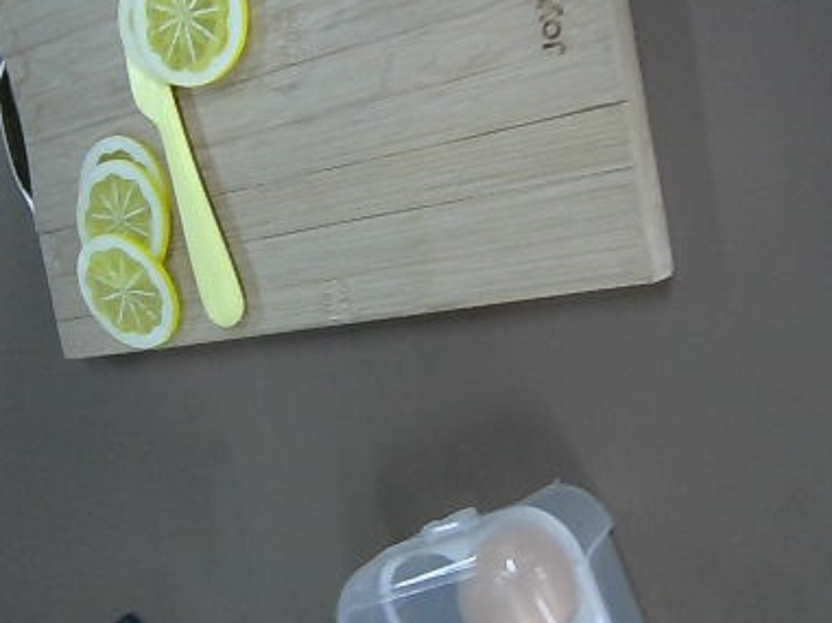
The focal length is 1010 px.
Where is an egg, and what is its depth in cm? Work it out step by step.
Location: (520, 593)
Edges: (475, 564), (573, 613)
Apparent size = √((573 - 475)² + (613 - 564)²) = 110 px
Real size ≈ 3.9 cm
Distance = focal length × real size / apparent size = 1010 × 3.9 / 110 = 35.8 cm
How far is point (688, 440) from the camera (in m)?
0.371
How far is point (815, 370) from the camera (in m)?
0.345
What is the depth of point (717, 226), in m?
0.355
